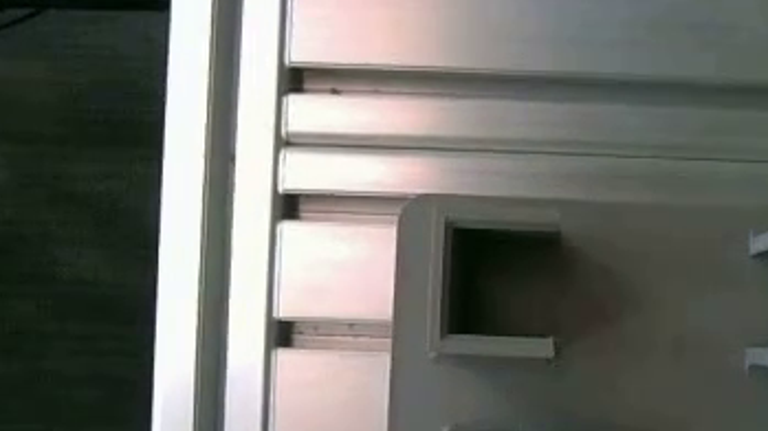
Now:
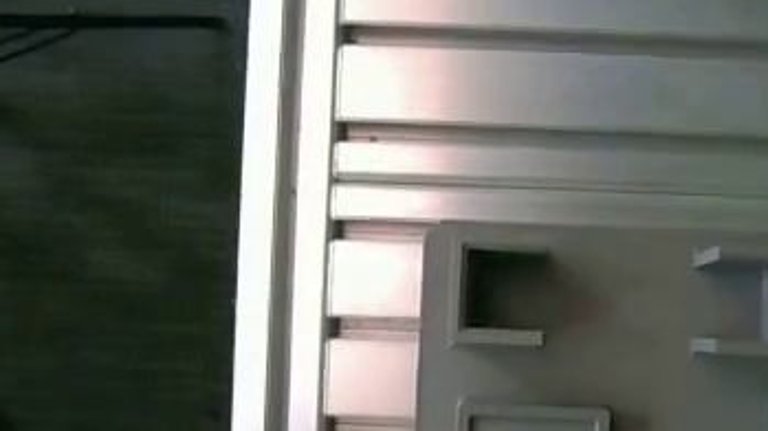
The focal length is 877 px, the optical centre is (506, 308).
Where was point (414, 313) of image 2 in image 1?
[385, 314]
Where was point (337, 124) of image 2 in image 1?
[288, 70]
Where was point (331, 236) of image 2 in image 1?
[279, 215]
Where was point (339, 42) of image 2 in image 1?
out of view
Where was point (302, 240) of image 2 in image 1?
[241, 220]
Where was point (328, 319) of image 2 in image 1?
[276, 323]
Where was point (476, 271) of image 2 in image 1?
[464, 260]
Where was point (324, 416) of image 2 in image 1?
out of view
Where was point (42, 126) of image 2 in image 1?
[9, 116]
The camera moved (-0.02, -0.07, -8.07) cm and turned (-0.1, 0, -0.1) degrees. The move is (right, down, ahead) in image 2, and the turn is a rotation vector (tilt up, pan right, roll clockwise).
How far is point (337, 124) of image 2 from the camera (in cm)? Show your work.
Same point in image 1: (288, 70)
Lens distortion: small
Without the rotation = (288, 70) rotated by (0.1, 0, 0.1) degrees = (288, 68)
Shift in y = 68 − 124 = -56 px
Pixels from centre = 68 − 308 = -240 px
Depth = (focal length × move down − pixels from centre × move ahead) ÷ shift = (877 × (-0.07) − (-240) × (-8.07)) ÷ (-56) = (-61.39 − 1936.8) ÷ (-56) = -1998.19 ÷ (-56) = 35.7 cm
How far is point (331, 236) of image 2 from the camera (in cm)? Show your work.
Same point in image 1: (279, 215)
Lens distortion: small
Without the rotation = (279, 215) rotated by (0.1, 0, 0.1) degrees = (279, 213)
Shift in x = 279 − 331 = -52 px
Pixels from centre = 279 − 506 = -227 px
Depth = (focal length × move right − pixels from centre × move ahead) ÷ shift = (877 × (-0.02) − (-227) × (-8.07)) ÷ (-52) = (-17.54 − 1831.89) ÷ (-52) = -1849.43 ÷ (-52) = 35.6 cm
